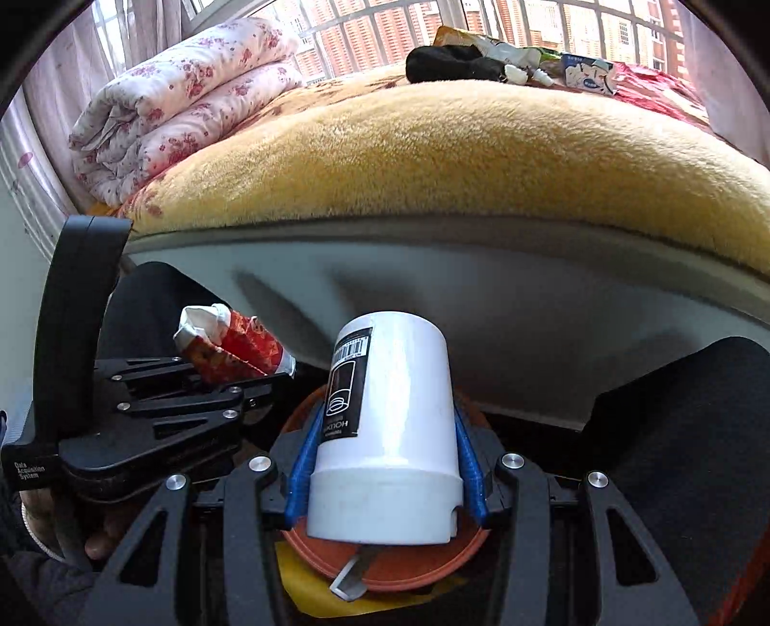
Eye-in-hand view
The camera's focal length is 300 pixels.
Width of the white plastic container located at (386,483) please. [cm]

about 4.2 cm

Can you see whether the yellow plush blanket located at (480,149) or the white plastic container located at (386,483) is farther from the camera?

the yellow plush blanket

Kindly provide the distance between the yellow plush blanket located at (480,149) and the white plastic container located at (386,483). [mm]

about 141 mm

